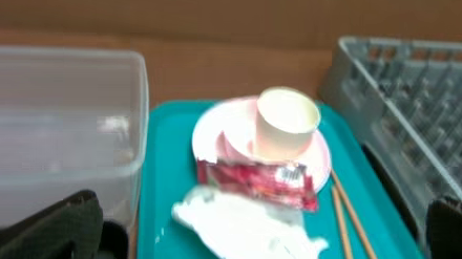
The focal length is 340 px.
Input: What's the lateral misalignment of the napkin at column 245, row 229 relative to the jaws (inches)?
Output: Left 0.8 inches.
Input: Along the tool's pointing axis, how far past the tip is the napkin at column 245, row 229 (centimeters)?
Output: 17.5 centimeters.
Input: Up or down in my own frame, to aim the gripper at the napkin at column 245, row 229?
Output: Down.
